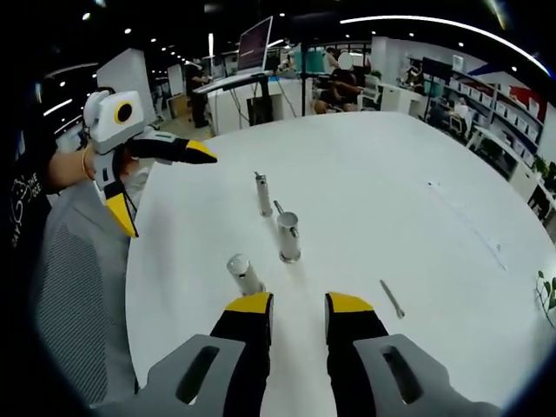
<question>From the camera's point of view, which is nearer: the surface at (x=207, y=135) or the surface at (x=320, y=167)?
[A] the surface at (x=207, y=135)
[B] the surface at (x=320, y=167)</question>
<answer>B</answer>
<question>From the camera's viewpoint, is the surface at (x=219, y=215) closer in than the surface at (x=219, y=308)?
[A] Yes
[B] No</question>
<answer>B</answer>
<question>How far from the camera would you say the surface at (x=177, y=266) is?
[A] 5.4 inches
[B] 3.7 inches
[C] 12.0 inches
[D] 8.1 inches</question>
<answer>D</answer>
<question>Depth ordering question: the surface at (x=176, y=90) in front of the surface at (x=373, y=99) relative to the camera?
[A] No
[B] Yes</question>
<answer>A</answer>
<question>How far off is the surface at (x=320, y=167) from the surface at (x=219, y=308)?
[A] 6.0 inches
[B] 11.7 inches</question>
<answer>B</answer>
<question>What's the 3D distance the surface at (x=207, y=135) to the surface at (x=176, y=90)?
[A] 49.2 inches
[B] 100.7 inches</question>
<answer>B</answer>
